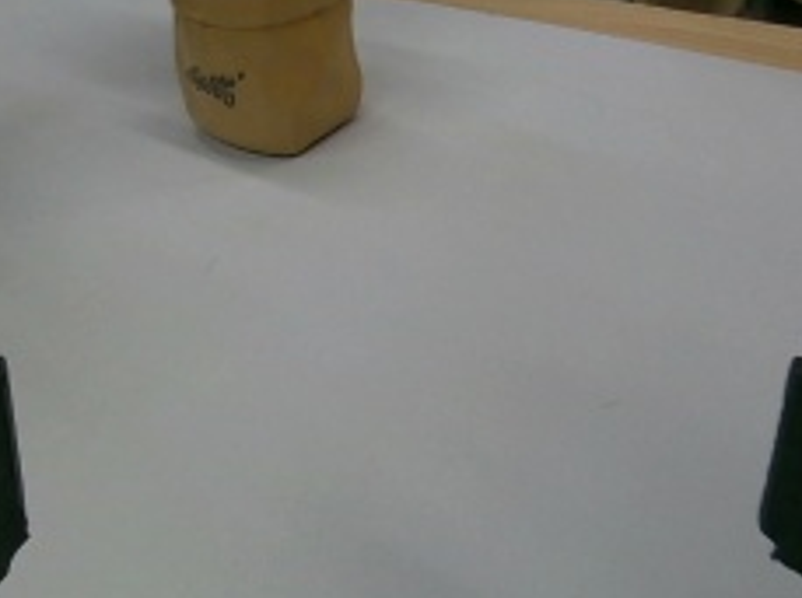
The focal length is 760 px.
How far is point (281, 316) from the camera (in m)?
0.26
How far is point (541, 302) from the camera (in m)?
0.24
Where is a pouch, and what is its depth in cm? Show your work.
Location: (267, 61)
Edge pixels: (176, 53), (353, 31)
Size in the image = sqrt((353 - 176)^2 + (53 - 31)^2) = 178 px
Actual size: about 7.6 cm
Depth = focal length * actual size / size in the image = 760 * 7.6 / 178 = 32.4 cm
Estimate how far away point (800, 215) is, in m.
0.26
